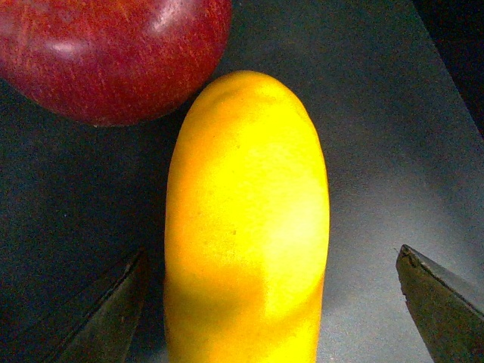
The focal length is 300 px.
Compared with the red apple at (113, 52), which side edge of the frame is the mango at (246, 219) closer to, left or right?

right

If this photo were flipped vertically, top to bottom, would the red apple at (113, 52) be on the left or right side of the mango at (246, 219)?

left

If a printer prints this photo starting from its top edge, which of the red apple at (113, 52) or the mango at (246, 219) gets printed first?

the red apple

